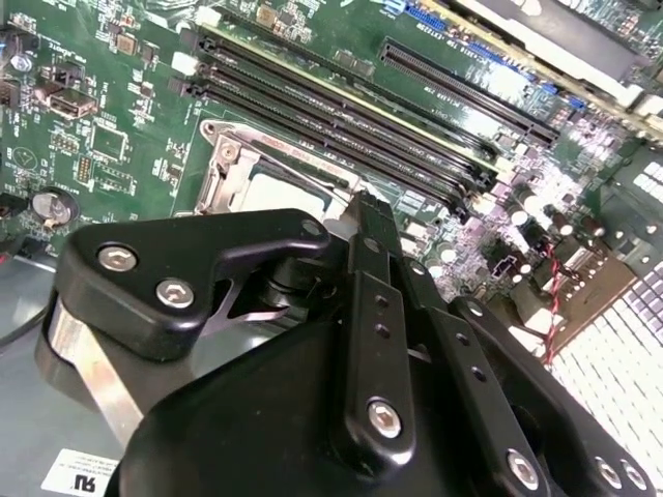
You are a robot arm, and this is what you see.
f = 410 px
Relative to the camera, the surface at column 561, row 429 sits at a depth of 8.7 cm.
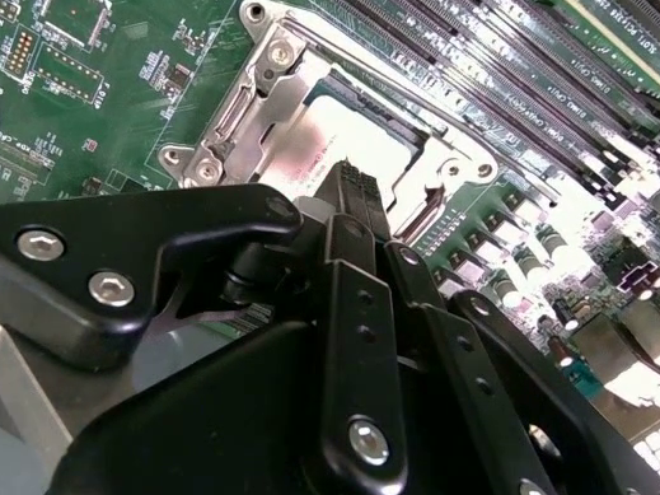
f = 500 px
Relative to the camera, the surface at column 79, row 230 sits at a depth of 7.8 cm.
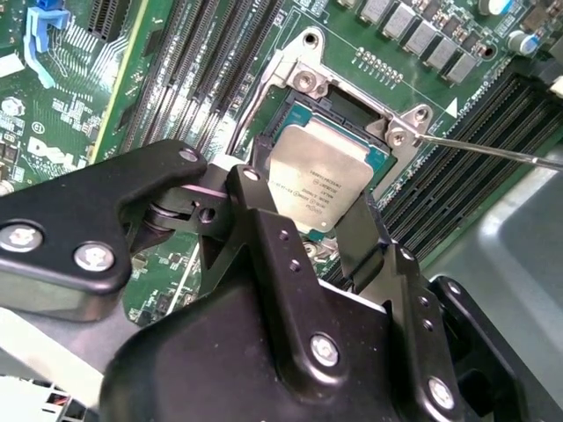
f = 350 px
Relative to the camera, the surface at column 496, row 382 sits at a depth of 9.0 cm.
